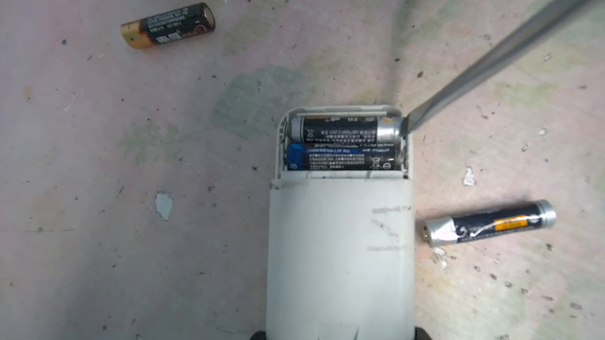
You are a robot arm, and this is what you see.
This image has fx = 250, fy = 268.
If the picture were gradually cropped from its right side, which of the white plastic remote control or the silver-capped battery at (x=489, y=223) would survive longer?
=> the white plastic remote control
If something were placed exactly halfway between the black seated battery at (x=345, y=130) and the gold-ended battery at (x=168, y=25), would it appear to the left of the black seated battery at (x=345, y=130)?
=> yes
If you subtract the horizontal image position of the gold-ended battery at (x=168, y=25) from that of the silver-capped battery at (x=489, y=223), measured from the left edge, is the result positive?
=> yes
